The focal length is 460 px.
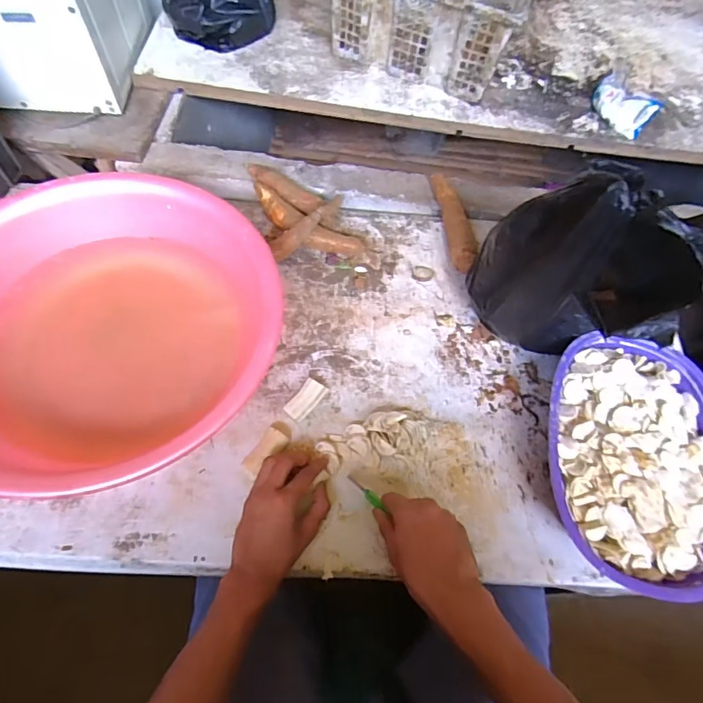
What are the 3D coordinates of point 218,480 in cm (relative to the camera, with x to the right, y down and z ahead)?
(-15.8, 15.3, 54.5)

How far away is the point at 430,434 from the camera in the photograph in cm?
59.1

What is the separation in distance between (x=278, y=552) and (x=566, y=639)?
1186 millimetres

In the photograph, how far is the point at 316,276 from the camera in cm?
70.6

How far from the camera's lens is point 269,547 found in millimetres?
473

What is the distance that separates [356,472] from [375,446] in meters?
0.04

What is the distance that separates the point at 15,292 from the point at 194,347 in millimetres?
238

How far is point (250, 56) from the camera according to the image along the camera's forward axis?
862 millimetres

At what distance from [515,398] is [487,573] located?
225 mm

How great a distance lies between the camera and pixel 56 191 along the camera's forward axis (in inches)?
23.97

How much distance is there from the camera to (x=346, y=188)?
78.4 cm

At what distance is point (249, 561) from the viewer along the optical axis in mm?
468

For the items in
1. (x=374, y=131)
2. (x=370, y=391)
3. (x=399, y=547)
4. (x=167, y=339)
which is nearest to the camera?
(x=399, y=547)

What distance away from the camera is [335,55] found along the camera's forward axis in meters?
0.89

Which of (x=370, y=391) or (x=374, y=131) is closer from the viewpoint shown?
(x=370, y=391)

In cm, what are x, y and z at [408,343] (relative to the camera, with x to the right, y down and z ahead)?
(8.2, -1.1, 65.8)

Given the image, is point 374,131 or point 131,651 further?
point 374,131

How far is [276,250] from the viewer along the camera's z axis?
69.3cm

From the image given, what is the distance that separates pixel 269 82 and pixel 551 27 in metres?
0.66

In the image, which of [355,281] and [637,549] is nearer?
[637,549]

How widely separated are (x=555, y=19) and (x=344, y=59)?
1.731ft

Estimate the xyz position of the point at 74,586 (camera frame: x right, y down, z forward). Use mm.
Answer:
(-678, 576, 1128)

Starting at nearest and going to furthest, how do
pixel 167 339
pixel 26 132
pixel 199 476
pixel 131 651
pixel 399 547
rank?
pixel 399 547
pixel 199 476
pixel 167 339
pixel 26 132
pixel 131 651
